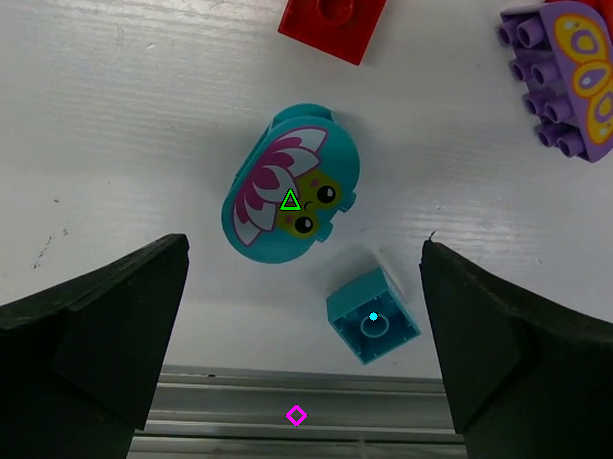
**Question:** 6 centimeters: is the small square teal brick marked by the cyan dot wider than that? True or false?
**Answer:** false

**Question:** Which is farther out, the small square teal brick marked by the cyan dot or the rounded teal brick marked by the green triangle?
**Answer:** the small square teal brick

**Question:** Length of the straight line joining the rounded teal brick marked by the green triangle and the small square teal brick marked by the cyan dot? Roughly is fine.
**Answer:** roughly 7 centimeters

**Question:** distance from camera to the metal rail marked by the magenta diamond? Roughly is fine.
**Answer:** roughly 26 centimeters

